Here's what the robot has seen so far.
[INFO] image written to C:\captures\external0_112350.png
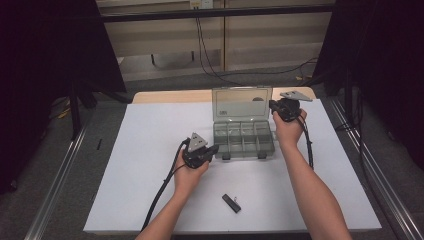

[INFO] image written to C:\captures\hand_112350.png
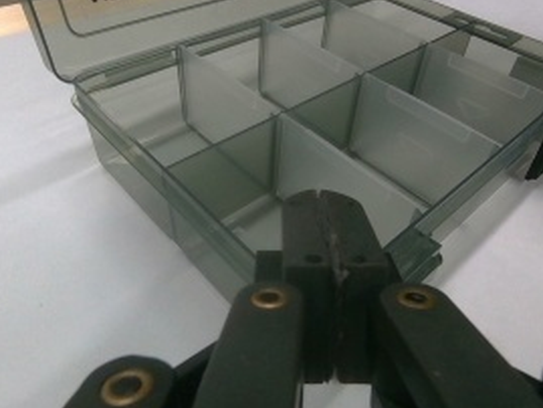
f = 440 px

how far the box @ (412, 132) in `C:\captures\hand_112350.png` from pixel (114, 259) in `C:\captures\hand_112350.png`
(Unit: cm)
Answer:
12.5 cm.
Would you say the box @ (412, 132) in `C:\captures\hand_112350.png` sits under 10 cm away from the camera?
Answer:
No.
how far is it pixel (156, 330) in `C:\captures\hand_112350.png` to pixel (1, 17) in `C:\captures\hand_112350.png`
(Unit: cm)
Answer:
32.1 cm.
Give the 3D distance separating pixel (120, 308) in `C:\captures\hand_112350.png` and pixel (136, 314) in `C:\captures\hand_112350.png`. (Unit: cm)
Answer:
0.6 cm.
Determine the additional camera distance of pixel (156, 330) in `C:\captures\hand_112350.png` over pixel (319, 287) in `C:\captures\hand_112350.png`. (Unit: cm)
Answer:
6.3 cm.
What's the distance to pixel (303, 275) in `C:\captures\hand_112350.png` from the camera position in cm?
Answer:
7.8 cm.
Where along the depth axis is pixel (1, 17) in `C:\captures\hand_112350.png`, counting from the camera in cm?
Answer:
33.8 cm.
